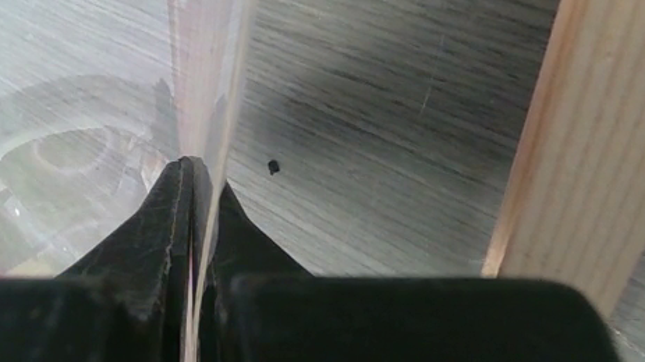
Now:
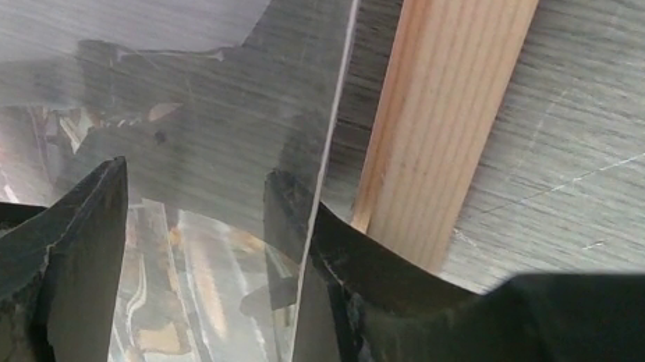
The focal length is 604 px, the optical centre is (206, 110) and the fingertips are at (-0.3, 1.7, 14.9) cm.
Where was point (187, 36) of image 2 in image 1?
[300, 65]
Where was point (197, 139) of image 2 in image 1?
[312, 175]
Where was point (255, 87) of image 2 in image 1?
[372, 127]
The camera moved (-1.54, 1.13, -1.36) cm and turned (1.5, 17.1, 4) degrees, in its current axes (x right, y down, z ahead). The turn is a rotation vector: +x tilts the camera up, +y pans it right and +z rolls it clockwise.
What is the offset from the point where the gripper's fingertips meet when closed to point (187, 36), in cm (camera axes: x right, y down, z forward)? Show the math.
Same point in image 1: (300, 65)
Lens distortion: small
Without the rotation = (300, 65) rotated by (-1.5, -17.1, -4) degrees = (116, 81)
Disparity in x = 116 - 187 = -71 px
Pixels from centre = 116 - 206 = -90 px
Depth = (focal length * move right - pixels from centre * move ahead) / disparity = (604 * (-1.54) - (-90) * (-1.36)) / (-71) = (-930.16 - 122.4) / (-71) = -1052.56 / (-71) = 14.8 cm
Right of the camera = (x - centre x) * depth / focal length = (187 - 206) * 14.8 / 604 = -0.5 cm
Down from the camera = (y - centre y) * depth / focal length = (36 - 110) * 14.8 / 604 = -1.8 cm
Offset = (right, down, depth) - fingertips = (-0.5, -1.8, 14.8) - (-0.3, 1.7, 14.9) = (-0.2, -3.5, -0.1) cm
Between the fingers? no
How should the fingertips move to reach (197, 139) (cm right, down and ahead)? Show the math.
Same point in image 1: (312, 175)
Lens distortion: small
Without the rotation = (312, 175) rotated by (-1.5, -17.1, -4) degrees = (135, 189)
Disparity in x = 135 - 197 = -62 px
Pixels from centre = 135 - 206 = -71 px
Depth = (focal length * move right - pixels from centre * move ahead) / disparity = (604 * (-1.54) - (-71) * (-1.36)) / (-62) = (-930.16 - 96.56) / (-62) = -1026.72 / (-62) = 16.6 cm
Right of the camera = (x - centre x) * depth / focal length = (197 - 206) * 16.6 / 604 = -0.2 cm
Down from the camera = (y - centre y) * depth / focal length = (139 - 110) * 16.6 / 604 = 0.8 cm
Offset = (right, down, depth) - fingertips = (-0.2, 0.8, 16.6) - (-0.3, 1.7, 14.9) = (0.1, -0.9, 1.7) cm
Between the fingers? no
